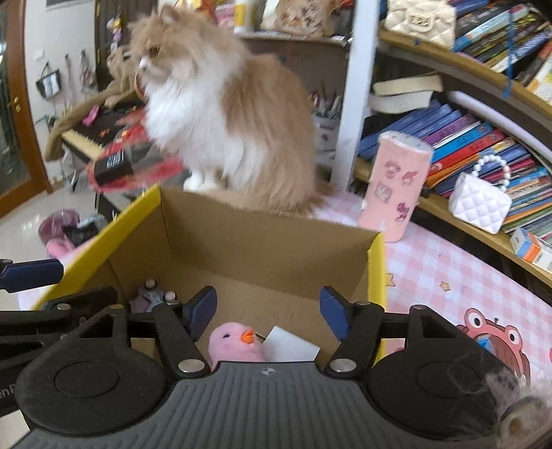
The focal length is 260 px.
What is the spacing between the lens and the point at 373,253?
0.705 feet

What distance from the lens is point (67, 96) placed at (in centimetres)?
153.0

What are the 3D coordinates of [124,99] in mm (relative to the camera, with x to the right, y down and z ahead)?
(-560, -508, 801)

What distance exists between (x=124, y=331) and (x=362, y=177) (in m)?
0.519

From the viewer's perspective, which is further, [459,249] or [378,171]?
[459,249]

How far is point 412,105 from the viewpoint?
15.10 inches

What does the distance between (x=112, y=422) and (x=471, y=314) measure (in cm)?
42.6

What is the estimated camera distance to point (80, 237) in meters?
0.995

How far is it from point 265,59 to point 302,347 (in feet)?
1.347

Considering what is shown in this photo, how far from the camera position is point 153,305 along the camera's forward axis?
23.5 centimetres

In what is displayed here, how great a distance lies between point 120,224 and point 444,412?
0.841 ft

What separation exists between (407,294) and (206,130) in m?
0.372

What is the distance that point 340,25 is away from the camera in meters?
0.405

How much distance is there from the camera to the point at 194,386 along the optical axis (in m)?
0.048

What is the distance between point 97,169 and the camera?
1.524 feet

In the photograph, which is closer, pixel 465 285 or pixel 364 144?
pixel 465 285

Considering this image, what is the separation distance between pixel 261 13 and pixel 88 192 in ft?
6.585

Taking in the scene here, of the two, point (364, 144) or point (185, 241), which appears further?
point (364, 144)

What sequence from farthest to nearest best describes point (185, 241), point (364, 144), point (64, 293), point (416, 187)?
point (364, 144) → point (416, 187) → point (185, 241) → point (64, 293)

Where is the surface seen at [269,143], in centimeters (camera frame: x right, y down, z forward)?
(0.4, -12.8, 36.9)

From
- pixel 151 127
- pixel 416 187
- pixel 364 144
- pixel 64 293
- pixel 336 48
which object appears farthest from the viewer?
pixel 336 48

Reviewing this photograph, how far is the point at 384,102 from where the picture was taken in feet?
1.364

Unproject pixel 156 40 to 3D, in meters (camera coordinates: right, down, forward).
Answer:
(-0.148, -0.254, 0.253)
